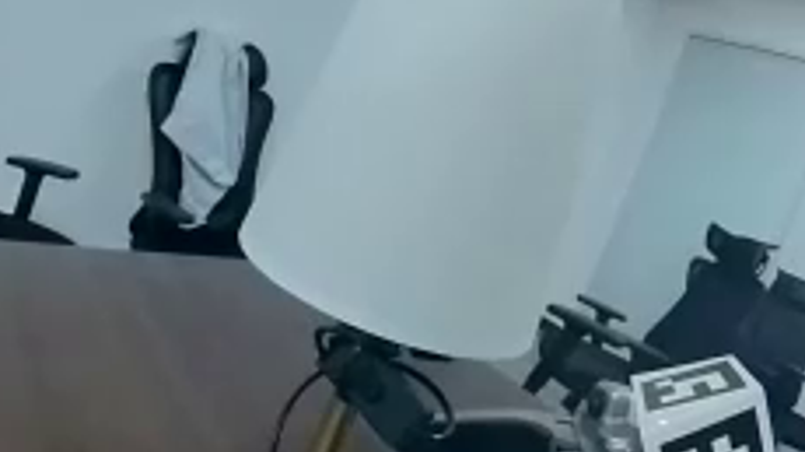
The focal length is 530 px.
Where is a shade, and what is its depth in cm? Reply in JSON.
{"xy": [418, 190], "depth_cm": 19.1}
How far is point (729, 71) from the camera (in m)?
2.915
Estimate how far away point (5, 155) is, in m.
1.516
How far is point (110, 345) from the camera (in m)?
0.503
